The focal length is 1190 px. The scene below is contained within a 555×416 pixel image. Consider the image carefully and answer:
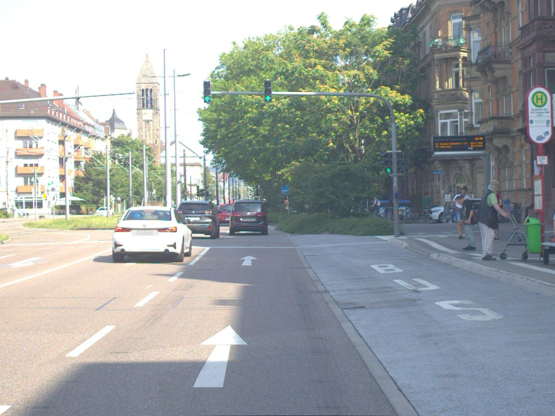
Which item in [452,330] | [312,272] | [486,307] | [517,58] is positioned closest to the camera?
[452,330]

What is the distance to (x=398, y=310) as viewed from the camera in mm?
16557

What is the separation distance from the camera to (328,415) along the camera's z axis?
341 inches

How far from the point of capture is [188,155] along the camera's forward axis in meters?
75.7

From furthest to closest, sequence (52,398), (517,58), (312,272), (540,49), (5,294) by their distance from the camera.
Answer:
(517,58), (540,49), (312,272), (5,294), (52,398)

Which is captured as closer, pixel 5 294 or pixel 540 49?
pixel 5 294

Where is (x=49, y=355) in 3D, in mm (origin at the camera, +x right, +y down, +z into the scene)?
(-2298, 1482, 12018)

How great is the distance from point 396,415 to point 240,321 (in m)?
6.99

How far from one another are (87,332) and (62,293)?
6449mm

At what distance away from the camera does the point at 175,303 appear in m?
18.5

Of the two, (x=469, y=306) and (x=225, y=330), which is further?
(x=469, y=306)

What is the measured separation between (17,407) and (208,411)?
146 centimetres

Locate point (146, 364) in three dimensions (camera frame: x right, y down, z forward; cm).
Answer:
(-125, 149, 1139)

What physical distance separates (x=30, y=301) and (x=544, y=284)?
315 inches

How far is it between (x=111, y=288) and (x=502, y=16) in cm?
4589

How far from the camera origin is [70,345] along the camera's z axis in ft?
42.5

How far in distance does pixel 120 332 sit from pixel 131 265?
48.4 ft

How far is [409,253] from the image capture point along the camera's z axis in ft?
105

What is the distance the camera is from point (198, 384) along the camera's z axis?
33.1 feet

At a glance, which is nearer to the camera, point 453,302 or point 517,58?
point 453,302

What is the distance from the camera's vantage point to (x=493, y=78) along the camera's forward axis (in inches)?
2492

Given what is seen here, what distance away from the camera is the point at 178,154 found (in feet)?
216

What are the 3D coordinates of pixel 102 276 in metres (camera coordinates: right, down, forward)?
(-3.63, 1.41, 24.73)
